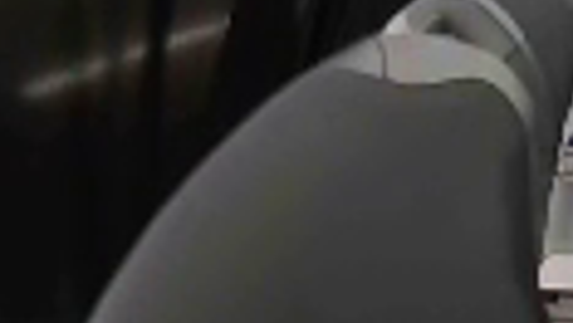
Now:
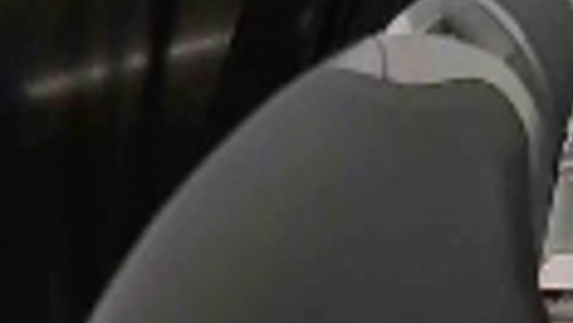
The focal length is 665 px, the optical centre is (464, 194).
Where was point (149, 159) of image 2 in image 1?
[152, 146]
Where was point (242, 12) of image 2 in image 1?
[237, 0]
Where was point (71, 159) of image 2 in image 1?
[74, 151]
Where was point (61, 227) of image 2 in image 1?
[67, 220]
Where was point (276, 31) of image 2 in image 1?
[272, 17]
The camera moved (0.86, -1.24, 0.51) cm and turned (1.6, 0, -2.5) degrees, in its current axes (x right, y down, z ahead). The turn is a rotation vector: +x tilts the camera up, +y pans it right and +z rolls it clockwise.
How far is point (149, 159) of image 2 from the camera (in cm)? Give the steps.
Match in image 1: (152, 146)
Lens distortion: too large to triangulate
Depth by eye ≈ 122.1 cm
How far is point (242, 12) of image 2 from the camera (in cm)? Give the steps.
Match in image 1: (237, 0)
Lens distortion: too large to triangulate
Depth by eye ≈ 118.3 cm
